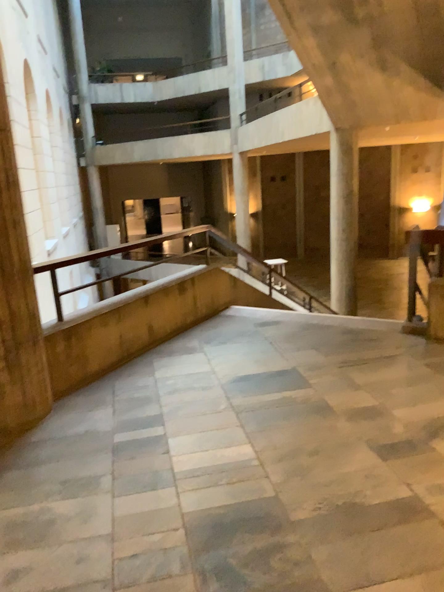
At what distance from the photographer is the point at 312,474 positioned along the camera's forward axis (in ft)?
8.04

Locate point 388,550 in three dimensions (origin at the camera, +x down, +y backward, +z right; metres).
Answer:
(1.03, -1.93, 0.66)

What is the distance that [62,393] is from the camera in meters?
3.47

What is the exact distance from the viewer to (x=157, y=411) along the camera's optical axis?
317 centimetres

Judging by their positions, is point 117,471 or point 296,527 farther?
point 117,471

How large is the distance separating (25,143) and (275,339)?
2.69m

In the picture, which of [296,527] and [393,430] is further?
[393,430]

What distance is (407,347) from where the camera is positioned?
4.05 m

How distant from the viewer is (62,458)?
271cm

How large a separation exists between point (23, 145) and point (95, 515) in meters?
2.94

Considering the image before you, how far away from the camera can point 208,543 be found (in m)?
2.03

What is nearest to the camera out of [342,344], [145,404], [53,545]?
[53,545]

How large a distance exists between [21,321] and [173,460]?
1253mm

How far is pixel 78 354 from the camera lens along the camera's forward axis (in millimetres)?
3643

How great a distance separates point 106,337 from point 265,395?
1.39 metres

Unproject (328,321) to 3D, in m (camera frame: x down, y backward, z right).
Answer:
(0.32, -4.88, 1.07)

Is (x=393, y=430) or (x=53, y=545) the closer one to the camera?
(x=53, y=545)

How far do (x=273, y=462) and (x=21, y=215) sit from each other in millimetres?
2055

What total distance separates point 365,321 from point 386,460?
2.46 metres

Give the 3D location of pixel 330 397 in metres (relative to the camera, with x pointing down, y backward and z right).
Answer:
(0.71, -3.24, 0.72)

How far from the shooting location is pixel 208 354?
4137mm

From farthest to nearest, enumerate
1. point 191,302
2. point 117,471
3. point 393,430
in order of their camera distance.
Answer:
point 191,302 > point 393,430 > point 117,471

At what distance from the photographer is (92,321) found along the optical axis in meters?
3.79
